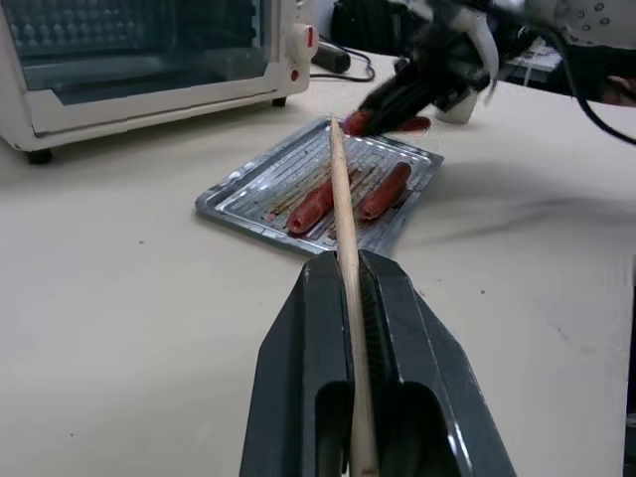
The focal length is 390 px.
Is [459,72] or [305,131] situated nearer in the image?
[459,72]

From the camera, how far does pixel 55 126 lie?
299 millimetres

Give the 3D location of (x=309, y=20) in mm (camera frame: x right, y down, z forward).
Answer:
(-9, -244, 431)

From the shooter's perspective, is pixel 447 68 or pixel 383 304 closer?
pixel 383 304

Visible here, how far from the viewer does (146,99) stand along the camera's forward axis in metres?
0.33

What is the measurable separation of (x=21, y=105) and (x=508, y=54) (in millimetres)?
367

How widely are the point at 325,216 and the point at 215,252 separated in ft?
0.27

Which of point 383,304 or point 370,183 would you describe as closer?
point 383,304

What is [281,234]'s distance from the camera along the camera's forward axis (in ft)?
0.86

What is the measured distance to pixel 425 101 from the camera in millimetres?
314

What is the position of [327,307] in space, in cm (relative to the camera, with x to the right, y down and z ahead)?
(0.2, 1.2, 7.0)

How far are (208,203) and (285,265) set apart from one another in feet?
0.27

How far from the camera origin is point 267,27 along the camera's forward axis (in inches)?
15.90

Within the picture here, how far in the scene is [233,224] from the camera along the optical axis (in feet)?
0.88

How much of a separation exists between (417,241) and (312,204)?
0.08m

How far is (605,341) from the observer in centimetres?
20.4

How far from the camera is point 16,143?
0.30 meters
